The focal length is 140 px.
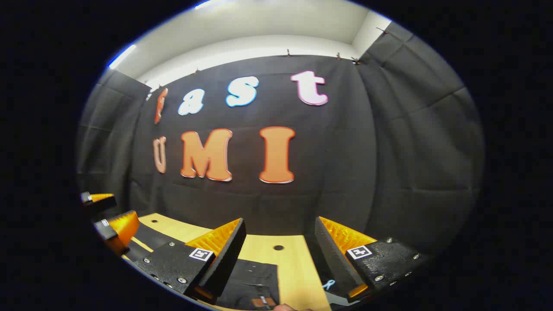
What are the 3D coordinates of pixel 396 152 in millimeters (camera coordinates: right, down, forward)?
(589, -38, 497)

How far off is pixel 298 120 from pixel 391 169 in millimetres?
556

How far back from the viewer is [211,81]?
0.694 meters

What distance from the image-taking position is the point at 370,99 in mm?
624

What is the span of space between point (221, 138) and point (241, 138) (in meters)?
0.108

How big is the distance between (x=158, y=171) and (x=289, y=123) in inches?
36.54

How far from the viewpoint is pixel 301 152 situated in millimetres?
659

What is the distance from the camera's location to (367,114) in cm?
62.7

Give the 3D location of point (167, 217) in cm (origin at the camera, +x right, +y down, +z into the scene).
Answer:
(-82.7, 50.4, 70.6)

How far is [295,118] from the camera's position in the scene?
66.2 centimetres

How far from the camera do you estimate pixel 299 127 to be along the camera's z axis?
66.1 cm

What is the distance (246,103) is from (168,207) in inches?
37.34

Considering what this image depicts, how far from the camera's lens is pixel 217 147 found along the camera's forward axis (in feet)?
2.181

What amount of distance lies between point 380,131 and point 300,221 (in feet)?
2.318

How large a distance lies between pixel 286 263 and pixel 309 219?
0.307 metres

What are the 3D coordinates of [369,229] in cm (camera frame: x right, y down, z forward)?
(49.9, 43.2, 53.8)

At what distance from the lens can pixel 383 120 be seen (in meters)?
0.566

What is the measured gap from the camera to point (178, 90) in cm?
69.4
